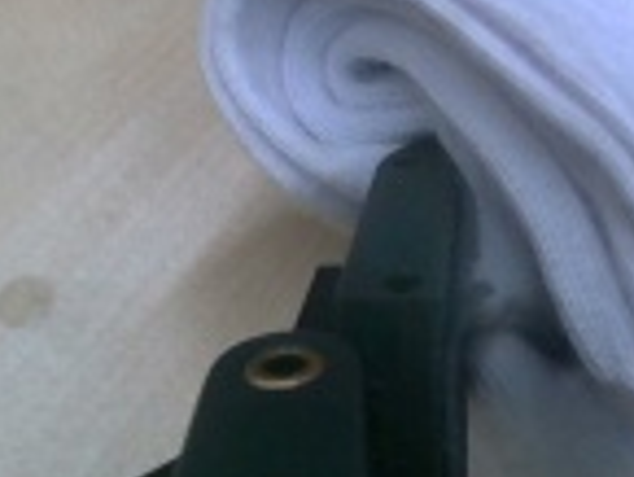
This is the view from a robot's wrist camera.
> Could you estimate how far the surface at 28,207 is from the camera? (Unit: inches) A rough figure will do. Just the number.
5
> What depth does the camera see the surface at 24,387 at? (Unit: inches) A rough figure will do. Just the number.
5
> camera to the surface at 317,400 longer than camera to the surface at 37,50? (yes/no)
No
